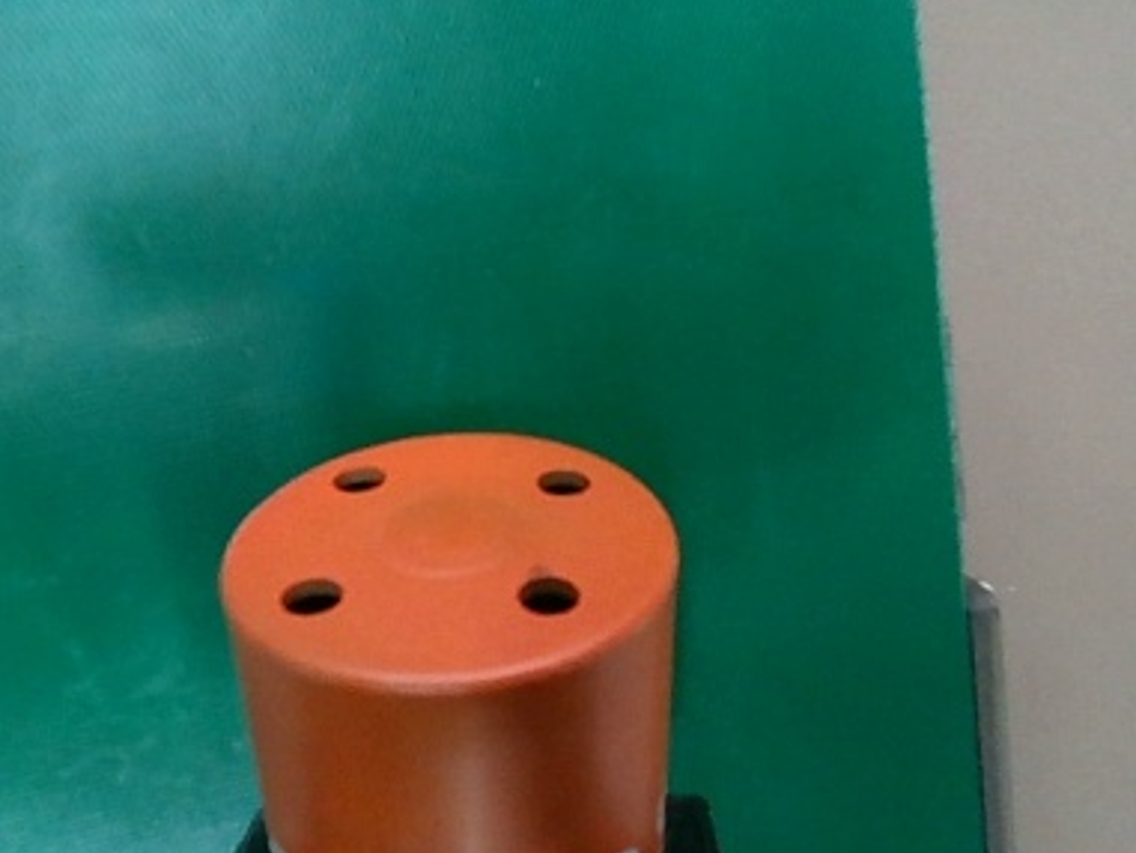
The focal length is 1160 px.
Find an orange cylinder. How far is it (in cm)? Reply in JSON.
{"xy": [445, 603], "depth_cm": 10.4}
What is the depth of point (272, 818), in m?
0.115
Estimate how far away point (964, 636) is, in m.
0.181
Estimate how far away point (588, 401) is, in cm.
16.5
